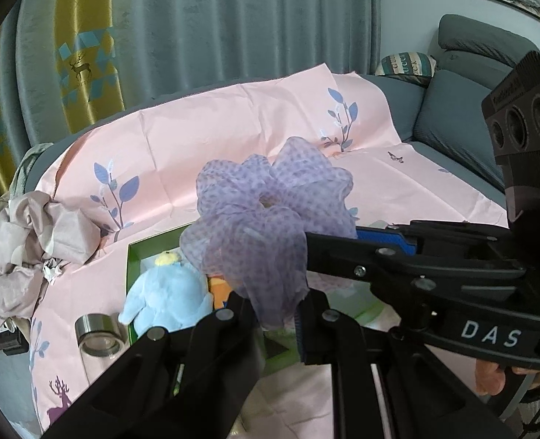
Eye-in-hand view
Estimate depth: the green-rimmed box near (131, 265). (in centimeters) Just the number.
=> 24.3
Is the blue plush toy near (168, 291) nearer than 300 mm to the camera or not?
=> Yep.
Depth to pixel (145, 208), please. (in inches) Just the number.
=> 17.1
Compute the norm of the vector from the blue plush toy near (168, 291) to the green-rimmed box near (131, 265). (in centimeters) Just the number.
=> 10.5
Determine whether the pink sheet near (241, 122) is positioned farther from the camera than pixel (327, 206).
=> Yep.
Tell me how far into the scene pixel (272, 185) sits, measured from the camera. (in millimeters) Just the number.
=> 110
